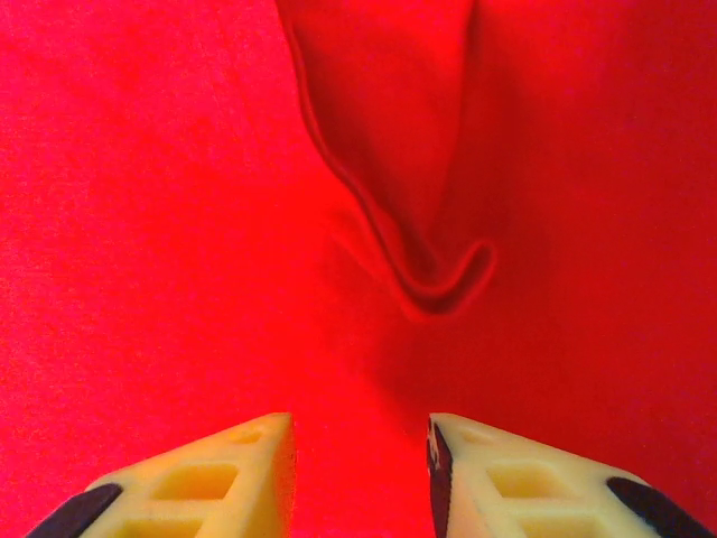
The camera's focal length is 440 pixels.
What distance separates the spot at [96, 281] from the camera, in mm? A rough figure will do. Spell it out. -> one hundred fifty millimetres
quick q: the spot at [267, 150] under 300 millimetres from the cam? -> yep
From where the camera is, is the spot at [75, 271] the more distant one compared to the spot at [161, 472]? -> yep
